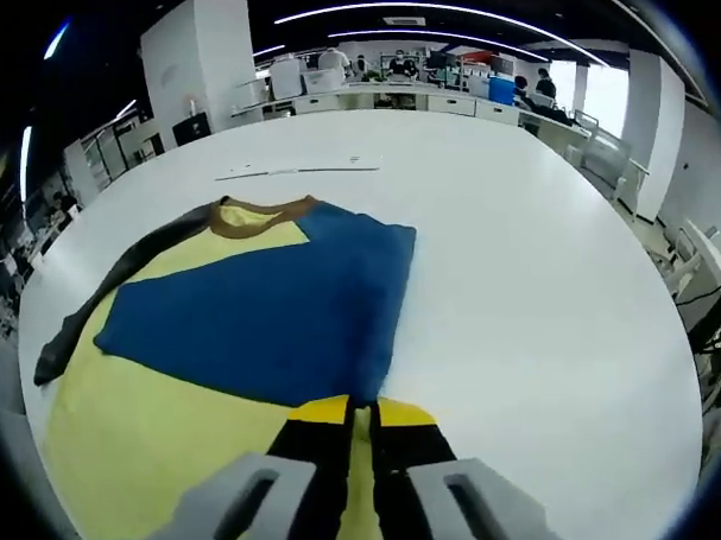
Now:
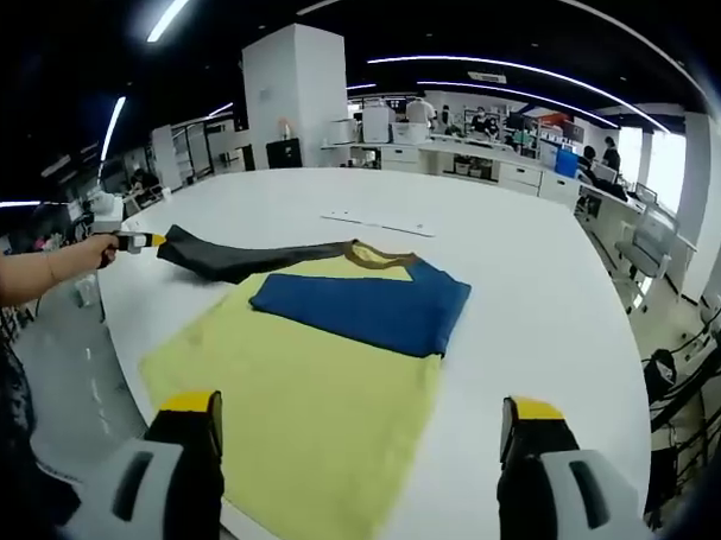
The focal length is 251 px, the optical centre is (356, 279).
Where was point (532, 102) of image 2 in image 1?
[454, 42]
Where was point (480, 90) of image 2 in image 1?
[397, 35]
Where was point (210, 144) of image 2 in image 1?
[122, 145]
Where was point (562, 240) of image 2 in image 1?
[538, 159]
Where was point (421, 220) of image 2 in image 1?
[352, 152]
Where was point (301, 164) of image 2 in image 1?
[207, 135]
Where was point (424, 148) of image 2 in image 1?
[341, 93]
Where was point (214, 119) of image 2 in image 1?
[122, 119]
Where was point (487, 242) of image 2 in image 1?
[455, 166]
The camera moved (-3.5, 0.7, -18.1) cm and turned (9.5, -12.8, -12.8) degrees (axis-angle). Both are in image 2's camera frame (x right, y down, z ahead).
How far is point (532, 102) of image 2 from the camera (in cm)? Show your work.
Same point in image 1: (454, 42)
Lens distortion: too large to triangulate
Depth ≈ 377.4 cm
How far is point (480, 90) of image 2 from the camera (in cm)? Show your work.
Same point in image 1: (397, 35)
Lens distortion: too large to triangulate
Depth ≈ 417.1 cm
